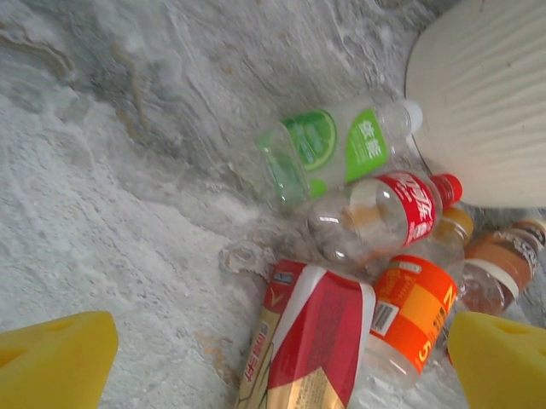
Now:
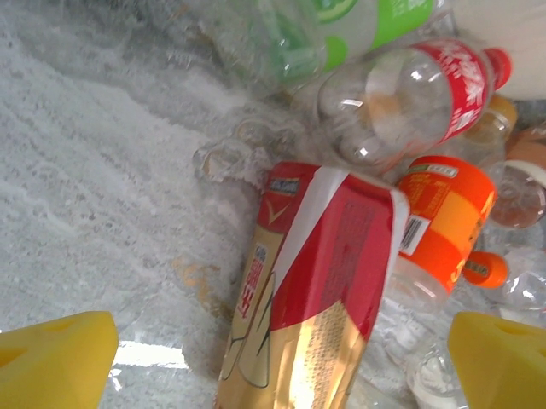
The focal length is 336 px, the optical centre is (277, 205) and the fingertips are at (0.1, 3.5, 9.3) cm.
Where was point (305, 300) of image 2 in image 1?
[294, 365]
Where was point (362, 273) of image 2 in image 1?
[339, 346]
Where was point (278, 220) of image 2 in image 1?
[277, 303]
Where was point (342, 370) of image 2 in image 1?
out of view
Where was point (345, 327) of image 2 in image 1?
[326, 391]
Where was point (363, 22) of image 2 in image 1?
[336, 168]
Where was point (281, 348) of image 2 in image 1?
[276, 403]
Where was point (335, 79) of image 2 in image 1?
[321, 202]
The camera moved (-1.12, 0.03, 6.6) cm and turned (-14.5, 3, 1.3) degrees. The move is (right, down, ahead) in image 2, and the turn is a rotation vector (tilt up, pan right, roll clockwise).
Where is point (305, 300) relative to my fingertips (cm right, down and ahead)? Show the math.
Match in image 1: (294, 365)
Lens distortion: small
Without the rotation = (294, 365) rotated by (14.5, -3, -1.3) degrees = (278, 270)
Disparity in y = 270 - 300 = -30 px
Pixels from centre = 270 - 205 = 65 px
Depth = (focal length × move down - pixels from centre × move ahead) / disparity = (336 × 0.03 - 65 × 6.6) / (-30) = (10.08 - 429) / (-30) = -418.92 / (-30) = 14.0 cm
Right of the camera = (x - centre x) × depth / focal length = (305 - 277) × 14.0 / 336 = 1.2 cm
Down from the camera = (y - centre y) × depth / focal length = (300 - 205) × 14.0 / 336 = 4.0 cm
Offset = (right, down, depth) - fingertips = (1.2, 4.0, 14.0) - (0.1, 3.5, 9.3) = (1.1, 0.5, 4.7) cm
Would the fingertips close on that exact spot? no
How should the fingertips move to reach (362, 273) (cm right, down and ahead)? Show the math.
Match in image 1: (339, 346)
Lens distortion: small
Without the rotation = (339, 346) rotated by (14.5, -3, -1.3) degrees = (319, 252)
Disparity in x = 319 - 362 = -43 px
Pixels from centre = 319 - 277 = 42 px
Depth = (focal length × move right - pixels from centre × move ahead) / disparity = (336 × (-1.12) - 42 × 6.6) / (-43) = (-376.32 - 277.2) / (-43) = -653.52 / (-43) = 15.2 cm
Right of the camera = (x - centre x) × depth / focal length = (362 - 277) × 15.2 / 336 = 3.8 cm
Down from the camera = (y - centre y) × depth / focal length = (273 - 205) × 15.2 / 336 = 3.1 cm
Offset = (right, down, depth) - fingertips = (3.8, 3.1, 15.2) - (0.1, 3.5, 9.3) = (3.7, -0.4, 5.9) cm
Would the fingertips close on that exact spot? no
